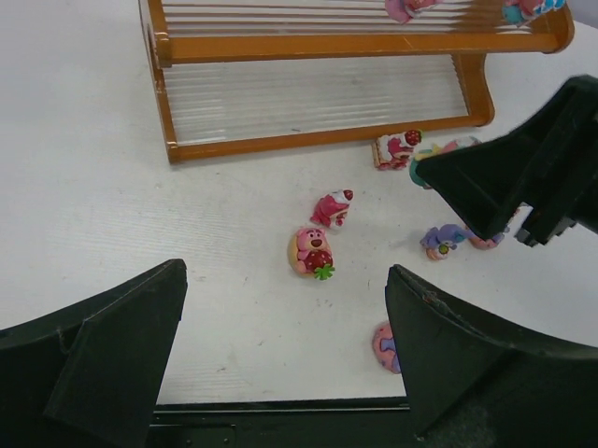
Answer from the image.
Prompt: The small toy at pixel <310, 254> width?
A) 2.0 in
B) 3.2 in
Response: A

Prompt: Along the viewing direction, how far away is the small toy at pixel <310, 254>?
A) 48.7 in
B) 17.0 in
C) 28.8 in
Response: B

